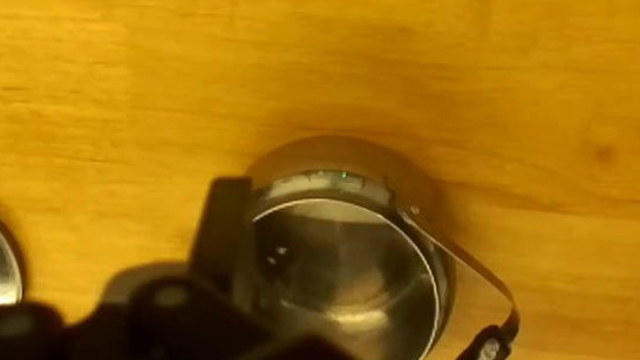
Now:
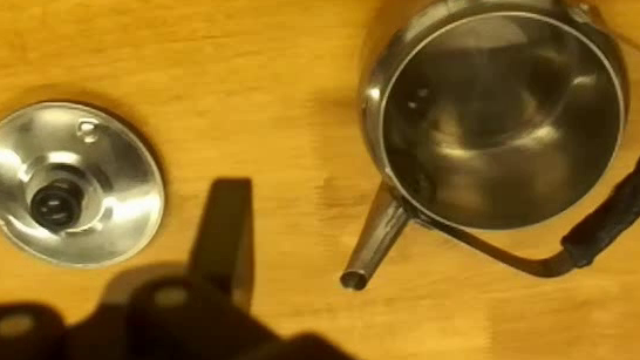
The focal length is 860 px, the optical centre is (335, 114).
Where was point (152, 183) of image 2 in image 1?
[11, 285]
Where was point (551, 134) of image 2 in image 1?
[382, 319]
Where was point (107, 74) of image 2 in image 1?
out of view
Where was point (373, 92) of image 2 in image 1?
hidden
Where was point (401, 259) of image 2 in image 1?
out of view
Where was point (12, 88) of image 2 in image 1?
out of view
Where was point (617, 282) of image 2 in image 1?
out of view
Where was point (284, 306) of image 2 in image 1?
out of view
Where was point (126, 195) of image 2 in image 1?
out of view
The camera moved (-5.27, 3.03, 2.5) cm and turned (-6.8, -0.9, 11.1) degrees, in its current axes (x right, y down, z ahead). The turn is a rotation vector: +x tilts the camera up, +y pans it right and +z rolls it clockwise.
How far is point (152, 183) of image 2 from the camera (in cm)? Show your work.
In image 1: (11, 285)
Lens distortion: small
Corrected for the turn = (11, 285) rotated by (6.8, 0.9, -11.1) degrees = (61, 237)
Shift in x = 61 - 152 = -91 px
Pixels from centre = 61 - 335 = -274 px
Depth = (focal length * move right - pixels from centre * move ahead) / shift = (860 * (-5.27) - (-274) * 2.5) / (-91) = (-4532.2 - (-685)) / (-91) = -3847.2 / (-91) = 42.3 cm
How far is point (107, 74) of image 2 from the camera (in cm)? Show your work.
In image 1: out of view, so can't triangulate
Estimated depth ≈ 41.6 cm
